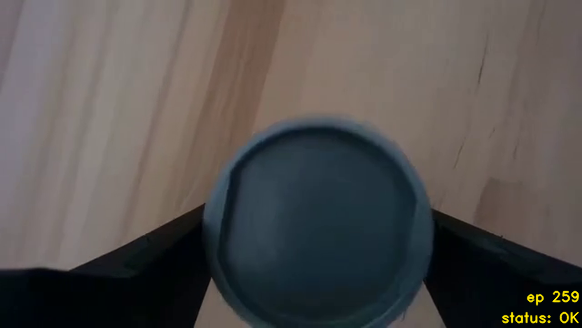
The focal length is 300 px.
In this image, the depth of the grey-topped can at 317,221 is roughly 8.6 cm.
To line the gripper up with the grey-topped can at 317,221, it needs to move 0.3 cm left.
